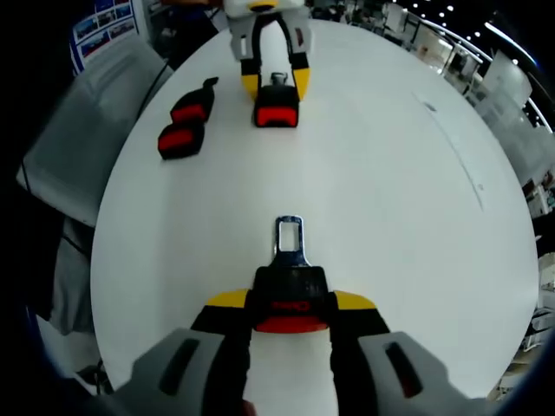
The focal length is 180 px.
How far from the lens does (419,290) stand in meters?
0.134

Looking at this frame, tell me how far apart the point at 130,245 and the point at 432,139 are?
464mm

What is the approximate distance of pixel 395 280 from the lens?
139 mm

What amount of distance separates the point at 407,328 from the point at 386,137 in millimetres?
235

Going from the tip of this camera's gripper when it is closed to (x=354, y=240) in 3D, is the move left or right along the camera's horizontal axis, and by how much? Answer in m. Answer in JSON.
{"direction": "right", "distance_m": 0.058}

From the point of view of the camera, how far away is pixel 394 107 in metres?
0.251

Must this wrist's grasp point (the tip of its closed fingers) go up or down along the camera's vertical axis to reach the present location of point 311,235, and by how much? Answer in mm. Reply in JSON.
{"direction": "up", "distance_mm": 42}

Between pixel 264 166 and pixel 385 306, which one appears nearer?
pixel 385 306

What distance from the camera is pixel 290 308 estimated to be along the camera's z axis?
100 millimetres

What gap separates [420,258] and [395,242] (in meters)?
0.037

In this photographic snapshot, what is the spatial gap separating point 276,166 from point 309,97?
0.488 feet

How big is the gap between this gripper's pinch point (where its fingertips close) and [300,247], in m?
0.041

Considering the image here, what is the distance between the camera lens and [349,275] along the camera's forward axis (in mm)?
143

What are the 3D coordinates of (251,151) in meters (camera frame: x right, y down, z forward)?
(-0.037, -0.067, 0.192)

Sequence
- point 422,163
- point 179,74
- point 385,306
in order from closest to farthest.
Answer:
point 385,306 → point 422,163 → point 179,74

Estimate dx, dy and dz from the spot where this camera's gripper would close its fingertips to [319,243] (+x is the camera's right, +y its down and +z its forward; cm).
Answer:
(2.6, -3.6, 2.8)

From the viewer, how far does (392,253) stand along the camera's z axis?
14.9cm

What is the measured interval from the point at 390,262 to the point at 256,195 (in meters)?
0.142

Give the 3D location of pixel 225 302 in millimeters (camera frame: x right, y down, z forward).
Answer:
(-31, 48, 86)

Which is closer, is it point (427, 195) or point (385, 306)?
point (385, 306)

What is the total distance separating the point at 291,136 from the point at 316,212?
99 mm

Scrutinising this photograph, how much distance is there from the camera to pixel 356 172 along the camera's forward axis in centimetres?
18.4

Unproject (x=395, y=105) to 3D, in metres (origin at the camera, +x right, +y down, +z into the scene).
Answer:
(0.207, -0.201, 0.254)

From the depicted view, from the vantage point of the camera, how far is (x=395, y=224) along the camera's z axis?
0.529ft

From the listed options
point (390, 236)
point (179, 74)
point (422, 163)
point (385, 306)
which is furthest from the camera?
point (179, 74)

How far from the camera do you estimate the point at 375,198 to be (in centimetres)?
17.2

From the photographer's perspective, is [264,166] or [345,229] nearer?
[345,229]
